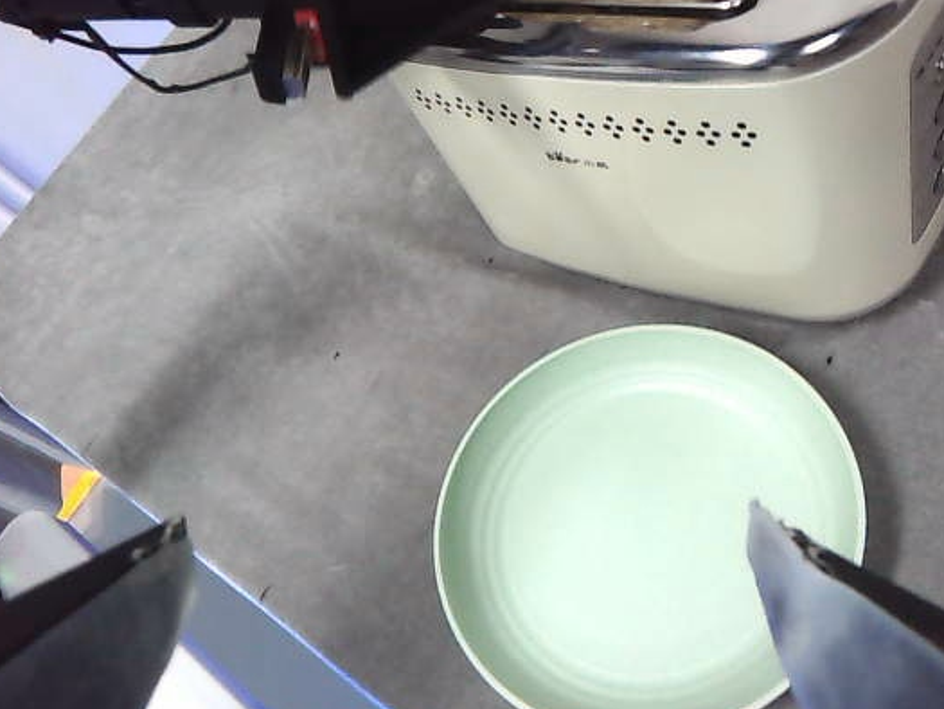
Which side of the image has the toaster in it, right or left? right
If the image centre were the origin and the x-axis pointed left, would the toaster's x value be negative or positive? negative
